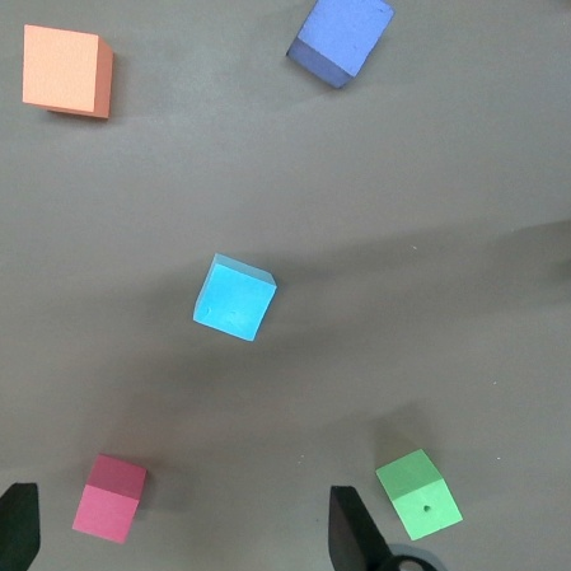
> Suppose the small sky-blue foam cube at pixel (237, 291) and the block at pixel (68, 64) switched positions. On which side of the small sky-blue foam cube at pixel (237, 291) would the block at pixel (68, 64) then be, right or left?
Right
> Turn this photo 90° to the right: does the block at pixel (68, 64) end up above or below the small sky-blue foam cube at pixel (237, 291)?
Above
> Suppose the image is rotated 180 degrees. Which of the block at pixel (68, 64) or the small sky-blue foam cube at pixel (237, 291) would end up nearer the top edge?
The small sky-blue foam cube
